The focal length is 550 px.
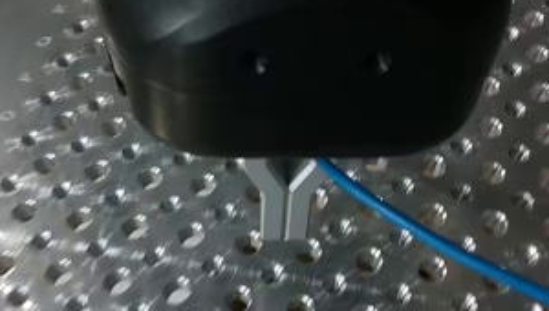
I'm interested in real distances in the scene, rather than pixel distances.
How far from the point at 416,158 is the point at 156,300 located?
0.106 metres

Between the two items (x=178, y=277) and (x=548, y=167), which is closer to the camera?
(x=178, y=277)

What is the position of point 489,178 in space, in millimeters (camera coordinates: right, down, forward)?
(76, 8, 202)

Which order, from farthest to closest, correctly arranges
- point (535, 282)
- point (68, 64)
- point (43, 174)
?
1. point (68, 64)
2. point (43, 174)
3. point (535, 282)

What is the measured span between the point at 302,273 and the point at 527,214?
8.0cm

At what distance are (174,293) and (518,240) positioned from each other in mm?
115

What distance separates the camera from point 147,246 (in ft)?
0.609

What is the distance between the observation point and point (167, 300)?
0.175 meters

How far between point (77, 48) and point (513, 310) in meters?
0.194

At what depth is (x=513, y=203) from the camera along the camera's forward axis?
0.196 metres

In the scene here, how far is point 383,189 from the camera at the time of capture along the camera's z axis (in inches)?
7.85

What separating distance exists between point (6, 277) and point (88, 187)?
41mm

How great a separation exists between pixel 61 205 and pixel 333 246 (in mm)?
97

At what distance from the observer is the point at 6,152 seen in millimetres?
207

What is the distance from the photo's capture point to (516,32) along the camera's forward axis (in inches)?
9.53

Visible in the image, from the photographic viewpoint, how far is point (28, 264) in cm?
18.1

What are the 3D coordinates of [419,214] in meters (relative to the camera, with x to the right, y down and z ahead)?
(0.050, 0.021, 0.193)

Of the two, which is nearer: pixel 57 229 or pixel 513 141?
pixel 57 229

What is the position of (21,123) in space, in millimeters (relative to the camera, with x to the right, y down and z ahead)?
(-99, -13, 215)

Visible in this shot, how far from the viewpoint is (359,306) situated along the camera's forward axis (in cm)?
17.5

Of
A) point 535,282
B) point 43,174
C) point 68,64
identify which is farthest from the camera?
point 68,64

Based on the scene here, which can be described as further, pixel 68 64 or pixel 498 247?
pixel 68 64

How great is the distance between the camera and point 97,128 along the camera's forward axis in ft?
0.701
